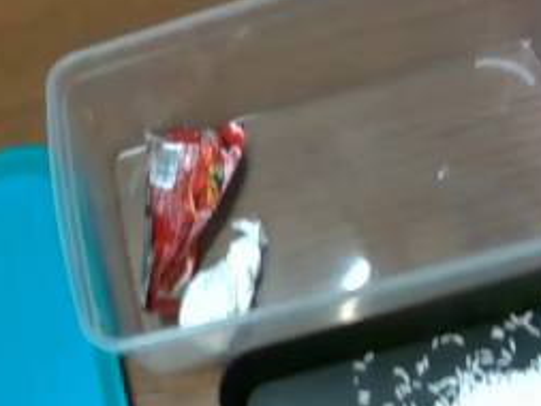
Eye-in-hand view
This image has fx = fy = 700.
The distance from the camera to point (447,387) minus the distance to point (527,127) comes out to -7.2 cm.
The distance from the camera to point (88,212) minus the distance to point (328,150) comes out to -8.8 cm.
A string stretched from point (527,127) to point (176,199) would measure 22.2 cm.
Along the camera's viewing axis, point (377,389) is 39.3 cm out.
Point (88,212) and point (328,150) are 16.8 cm apart.
